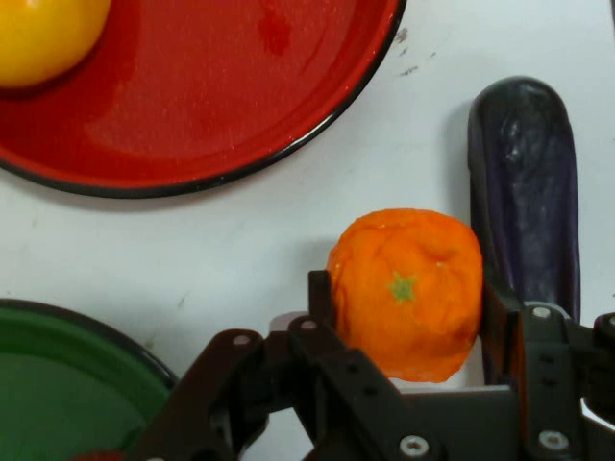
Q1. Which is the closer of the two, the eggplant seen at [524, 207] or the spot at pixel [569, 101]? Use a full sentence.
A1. Of the two, the eggplant seen at [524, 207] and the spot at pixel [569, 101], the one nearest the camera is the eggplant seen at [524, 207].

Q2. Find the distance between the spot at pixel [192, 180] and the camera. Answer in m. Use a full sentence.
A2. The spot at pixel [192, 180] appears at a camera distance of 0.251 m.

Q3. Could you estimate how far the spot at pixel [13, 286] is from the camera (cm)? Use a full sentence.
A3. In this image, the depth of the spot at pixel [13, 286] is roughly 27.5 cm.

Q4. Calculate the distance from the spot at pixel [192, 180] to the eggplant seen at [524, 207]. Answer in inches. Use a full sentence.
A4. From the spot at pixel [192, 180] to the eggplant seen at [524, 207] it is 5.5 in.

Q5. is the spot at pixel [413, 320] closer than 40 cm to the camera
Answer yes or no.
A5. Yes.

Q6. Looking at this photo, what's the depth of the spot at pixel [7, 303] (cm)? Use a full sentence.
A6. The camera is separated from the spot at pixel [7, 303] by 23.5 cm.

